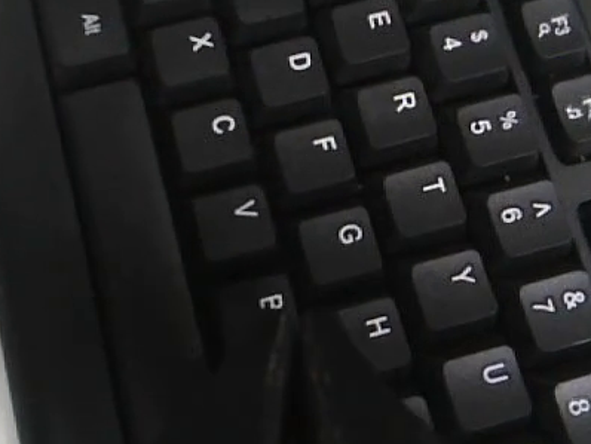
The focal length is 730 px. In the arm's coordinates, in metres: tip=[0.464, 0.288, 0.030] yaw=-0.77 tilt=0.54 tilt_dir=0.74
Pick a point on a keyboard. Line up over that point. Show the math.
Keyboard: at (302, 92)
Where the gripper would land: (288, 392)
Offset right in the image ~ 0.002 m
Offset up in the image ~ 0.059 m
Image right, in the arm's axes = (cos(yaw), sin(yaw)) = (cos(-0.77), sin(-0.77)) = (0.718, -0.696)
Image up, in the arm's axes = (-sin(yaw), cos(yaw)) = (0.696, 0.718)
Move = offset right * image right + offset up * image up = 0.002 * (0.718, -0.696) + 0.059 * (0.696, 0.718) = (0.042, 0.041) m
New position = tip + move = (0.464, 0.288) + (0.042, 0.041) = (0.506, 0.329) m
Length of the move = sqrt(0.042**2 + 0.041**2) = 0.059 m
Lined up already (within 0.02 m)? 0.059 >= 0.02, so no
